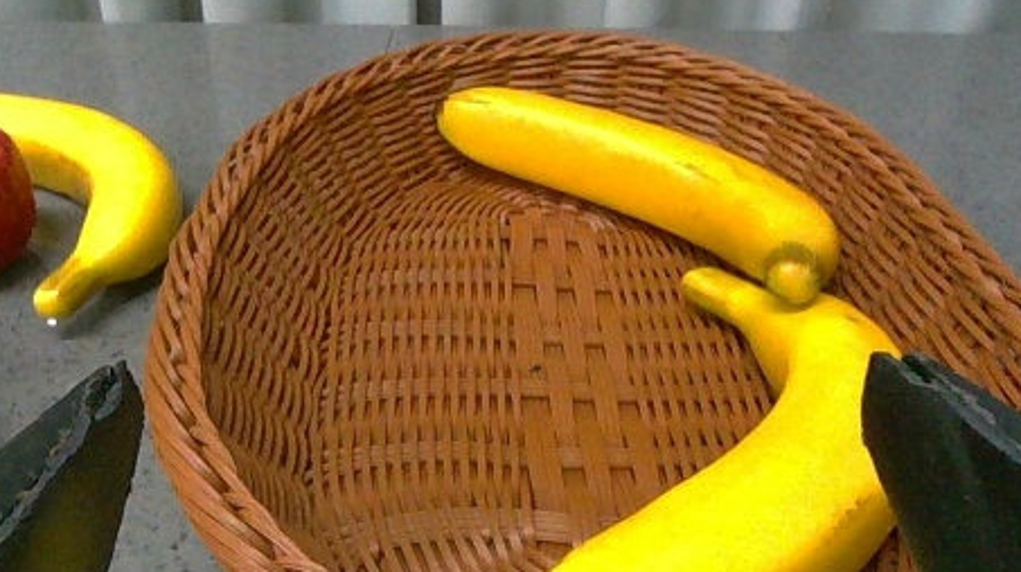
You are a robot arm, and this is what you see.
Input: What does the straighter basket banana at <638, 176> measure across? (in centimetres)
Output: 3.9 cm
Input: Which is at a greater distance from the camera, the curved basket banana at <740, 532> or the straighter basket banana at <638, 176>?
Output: the straighter basket banana
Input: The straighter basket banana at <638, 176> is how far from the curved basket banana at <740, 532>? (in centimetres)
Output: 17.9 cm
